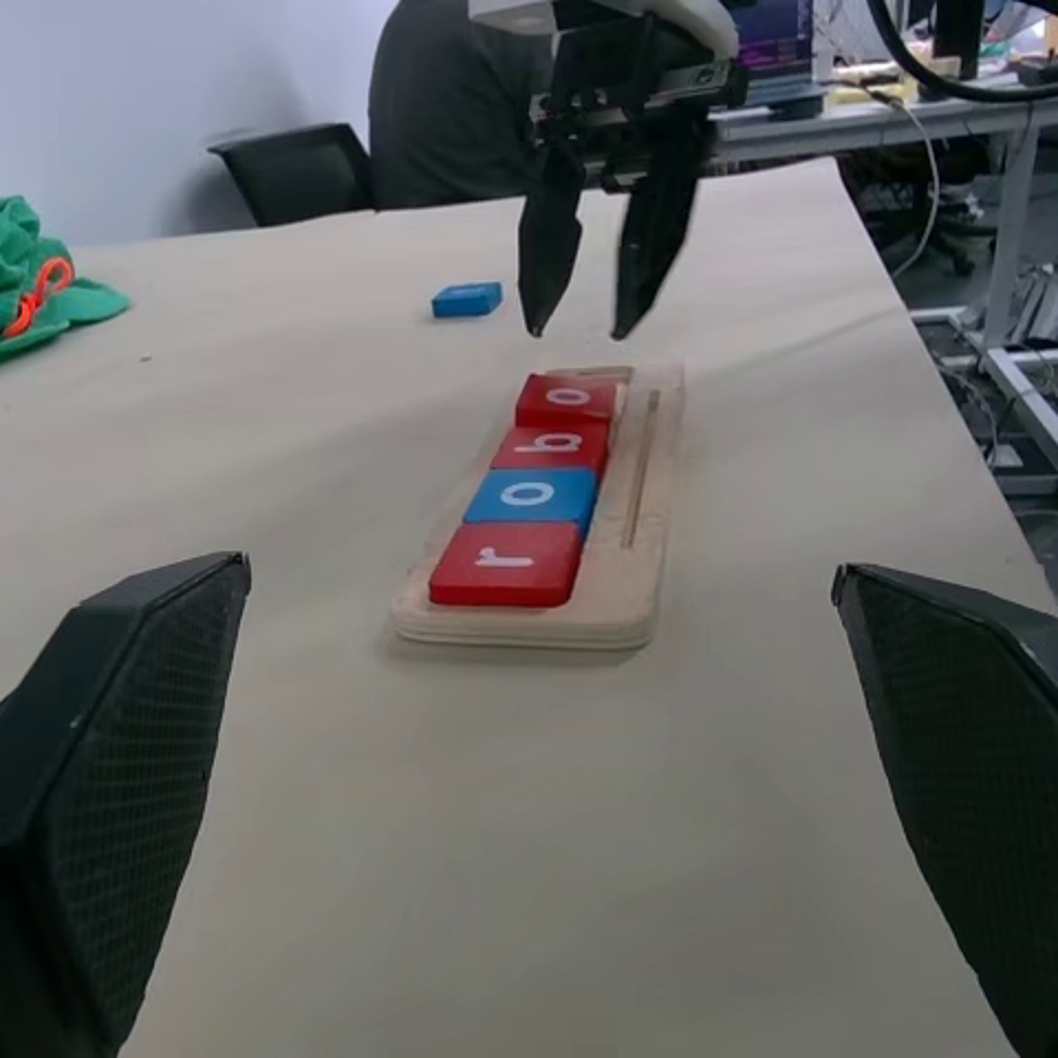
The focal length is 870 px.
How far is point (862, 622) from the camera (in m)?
0.10
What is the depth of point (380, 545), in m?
0.25
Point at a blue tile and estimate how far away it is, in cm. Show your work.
Pixel: (463, 298)
Opposite edges: (433, 300), (501, 300)
Size in pixels = 501 − 433 = 68 px
Physical size ≈ 3.4 cm
Distance = focal length × physical size / size in pixels = 870 × 3.4 / 68 = 43.5 cm
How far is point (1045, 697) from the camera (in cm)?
6.5
